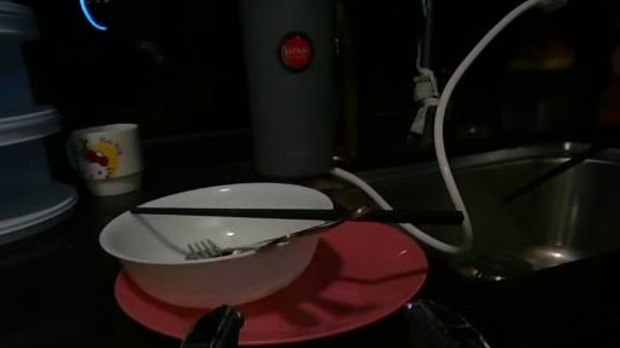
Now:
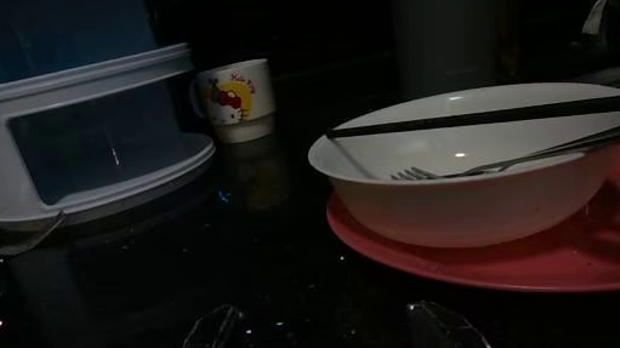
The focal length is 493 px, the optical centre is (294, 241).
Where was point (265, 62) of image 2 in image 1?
[135, 128]
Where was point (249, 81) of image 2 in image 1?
[116, 144]
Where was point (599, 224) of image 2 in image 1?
[307, 296]
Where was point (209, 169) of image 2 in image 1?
[66, 219]
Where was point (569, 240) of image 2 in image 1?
[280, 307]
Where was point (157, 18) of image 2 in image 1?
[38, 79]
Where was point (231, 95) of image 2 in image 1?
[99, 154]
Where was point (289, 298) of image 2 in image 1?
[70, 339]
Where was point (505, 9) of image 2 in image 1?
[345, 106]
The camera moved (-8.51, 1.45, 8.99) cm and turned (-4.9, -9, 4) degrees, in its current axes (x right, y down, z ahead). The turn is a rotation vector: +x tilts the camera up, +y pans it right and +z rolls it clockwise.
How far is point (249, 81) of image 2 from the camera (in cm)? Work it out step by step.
In image 1: (116, 144)
Lens distortion: small
Corrected for the turn = (116, 144) rotated by (4.9, 9, -4) degrees = (189, 114)
Disparity in x = 189 − 249 = -60 px
Pixels from centre = 189 − 294 = -105 px
Depth = (focal length × move right − pixels from centre × move ahead) / disparity = (493 × (-8.51) − (-105) × 8.99) / (-60) = (-4195.43 − (-943.95)) / (-60) = -3251.48 / (-60) = 54.2 cm
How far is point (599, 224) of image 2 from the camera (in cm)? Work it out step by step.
In image 1: (307, 296)
Lens distortion: small
Corrected for the turn = (307, 296) rotated by (4.9, 9, -4) degrees = (388, 250)
Disparity in x = 388 − 599 = -211 px
Pixels from centre = 388 − 294 = 94 px
Depth = (focal length × move right − pixels from centre × move ahead) / disparity = (493 × (-8.51) − 94 × 8.99) / (-211) = (-4195.43 − 845.06) / (-211) = -5040.49 / (-211) = 23.9 cm
